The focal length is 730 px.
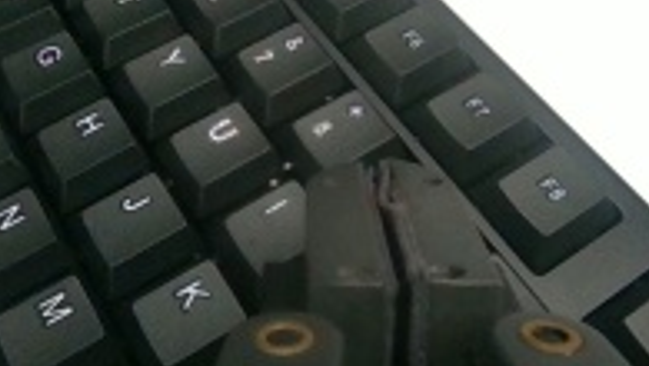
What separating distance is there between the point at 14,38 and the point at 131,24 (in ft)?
0.07

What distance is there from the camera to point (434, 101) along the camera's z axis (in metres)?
0.13

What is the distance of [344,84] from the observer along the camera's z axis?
0.433 feet

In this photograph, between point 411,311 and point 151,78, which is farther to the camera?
point 151,78

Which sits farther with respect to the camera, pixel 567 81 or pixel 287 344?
pixel 567 81

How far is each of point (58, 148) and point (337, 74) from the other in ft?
0.17

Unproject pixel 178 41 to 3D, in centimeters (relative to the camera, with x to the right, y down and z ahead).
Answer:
(-2.7, -2.7, 13.5)

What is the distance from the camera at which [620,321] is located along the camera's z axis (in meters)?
0.11

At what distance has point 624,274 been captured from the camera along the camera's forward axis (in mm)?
114

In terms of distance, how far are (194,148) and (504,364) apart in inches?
2.85

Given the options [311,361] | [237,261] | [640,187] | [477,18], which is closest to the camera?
[311,361]

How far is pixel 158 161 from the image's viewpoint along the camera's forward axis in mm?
127

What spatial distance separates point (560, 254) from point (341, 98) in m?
0.04

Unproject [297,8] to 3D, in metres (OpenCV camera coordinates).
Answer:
(-0.005, -0.035, 0.143)

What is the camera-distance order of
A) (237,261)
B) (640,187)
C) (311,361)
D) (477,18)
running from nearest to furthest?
(311,361), (237,261), (640,187), (477,18)

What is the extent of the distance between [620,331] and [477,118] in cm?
4.2

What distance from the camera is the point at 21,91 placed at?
13.0cm

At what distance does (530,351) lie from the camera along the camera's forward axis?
0.218ft

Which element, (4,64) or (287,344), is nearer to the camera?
(287,344)

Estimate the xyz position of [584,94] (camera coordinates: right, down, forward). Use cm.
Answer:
(5.6, -1.9, 15.8)

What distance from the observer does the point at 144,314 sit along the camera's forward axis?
0.11m

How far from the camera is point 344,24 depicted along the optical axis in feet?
0.46
